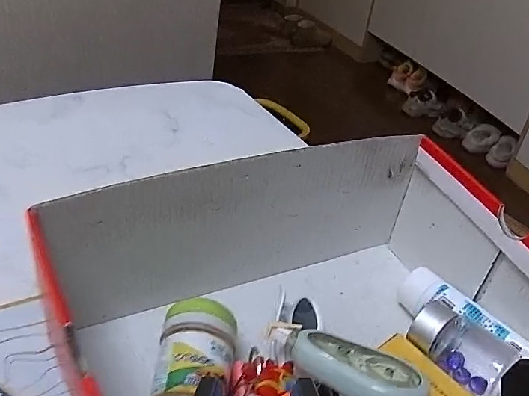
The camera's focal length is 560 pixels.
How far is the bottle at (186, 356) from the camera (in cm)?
31.1
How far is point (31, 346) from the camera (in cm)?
34.2
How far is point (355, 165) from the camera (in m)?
0.381
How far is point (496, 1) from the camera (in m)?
1.812
